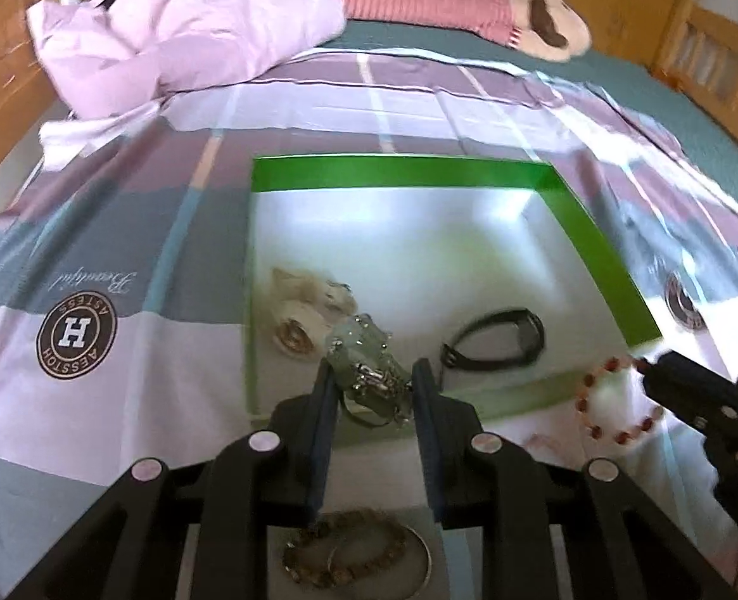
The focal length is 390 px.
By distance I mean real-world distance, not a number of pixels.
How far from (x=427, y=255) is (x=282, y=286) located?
0.13 meters

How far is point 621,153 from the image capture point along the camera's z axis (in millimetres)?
508

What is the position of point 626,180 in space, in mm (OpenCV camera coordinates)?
(395, -175, 481)

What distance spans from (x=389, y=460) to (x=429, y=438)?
0.520ft

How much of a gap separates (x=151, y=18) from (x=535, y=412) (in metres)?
0.68

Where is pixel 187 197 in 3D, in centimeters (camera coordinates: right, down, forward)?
(-17.8, -9.7, 34.4)

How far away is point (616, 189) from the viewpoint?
1.458ft

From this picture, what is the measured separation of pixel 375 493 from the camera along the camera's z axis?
218 millimetres

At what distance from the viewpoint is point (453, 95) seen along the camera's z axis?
0.56 meters

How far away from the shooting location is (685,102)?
38.41 inches

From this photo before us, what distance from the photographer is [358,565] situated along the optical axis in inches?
7.46

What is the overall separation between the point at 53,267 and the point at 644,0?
6.312 ft

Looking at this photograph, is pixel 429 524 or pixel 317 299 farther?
pixel 317 299

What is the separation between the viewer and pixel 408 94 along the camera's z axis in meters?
0.54

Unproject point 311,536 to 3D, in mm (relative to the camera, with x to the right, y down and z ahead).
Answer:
(-33, 139, 196)

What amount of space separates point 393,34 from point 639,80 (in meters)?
0.93

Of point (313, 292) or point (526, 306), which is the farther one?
point (526, 306)

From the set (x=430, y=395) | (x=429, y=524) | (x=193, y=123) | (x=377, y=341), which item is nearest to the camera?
(x=430, y=395)

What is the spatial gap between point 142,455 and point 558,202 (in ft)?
1.29

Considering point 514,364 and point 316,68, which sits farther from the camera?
point 316,68

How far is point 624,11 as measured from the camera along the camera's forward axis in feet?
3.14

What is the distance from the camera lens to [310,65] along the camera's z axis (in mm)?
568

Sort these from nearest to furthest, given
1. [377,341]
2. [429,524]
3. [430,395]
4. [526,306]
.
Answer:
[430,395] < [377,341] < [429,524] < [526,306]
